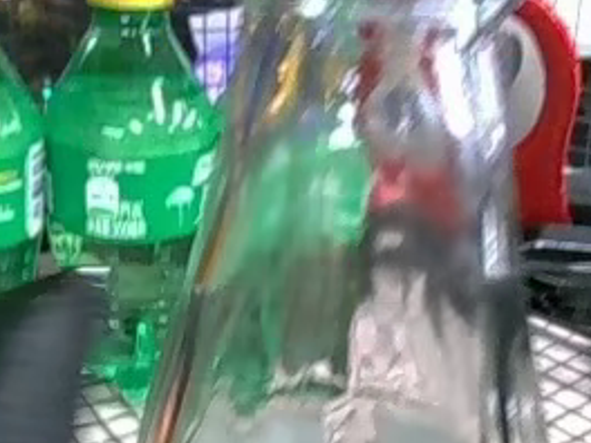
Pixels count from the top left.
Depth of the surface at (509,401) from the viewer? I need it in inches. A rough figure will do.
The depth is 4 in.
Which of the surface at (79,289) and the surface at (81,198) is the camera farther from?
The more distant is the surface at (81,198).
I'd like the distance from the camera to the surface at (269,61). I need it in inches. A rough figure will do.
The camera is 4 in from the surface at (269,61).
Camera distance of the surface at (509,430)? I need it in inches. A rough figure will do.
About 4 in from the camera.
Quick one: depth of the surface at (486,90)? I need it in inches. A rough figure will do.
About 4 in.
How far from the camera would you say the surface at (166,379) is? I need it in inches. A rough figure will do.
Depth: 4 in.
